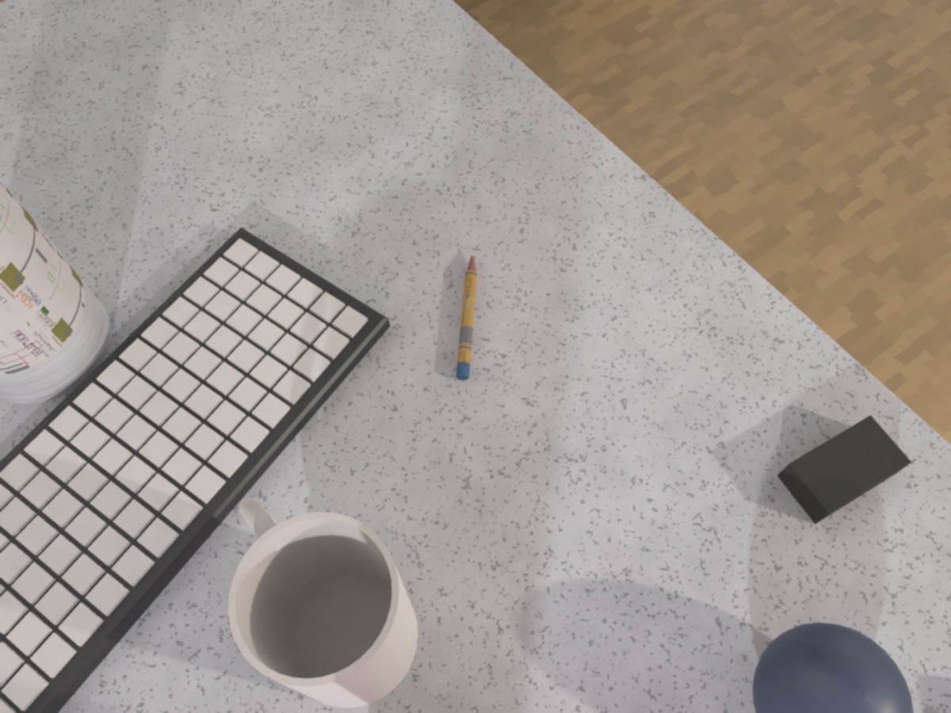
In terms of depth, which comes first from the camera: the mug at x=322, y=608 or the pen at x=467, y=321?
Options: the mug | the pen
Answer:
the mug
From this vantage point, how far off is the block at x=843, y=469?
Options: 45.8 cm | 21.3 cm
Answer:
45.8 cm
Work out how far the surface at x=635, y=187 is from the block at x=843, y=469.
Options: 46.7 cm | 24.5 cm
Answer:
24.5 cm
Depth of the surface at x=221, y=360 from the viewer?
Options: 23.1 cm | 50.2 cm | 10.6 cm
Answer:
50.2 cm
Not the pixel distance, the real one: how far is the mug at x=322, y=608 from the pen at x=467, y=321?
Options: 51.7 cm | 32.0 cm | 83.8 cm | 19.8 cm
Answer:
19.8 cm
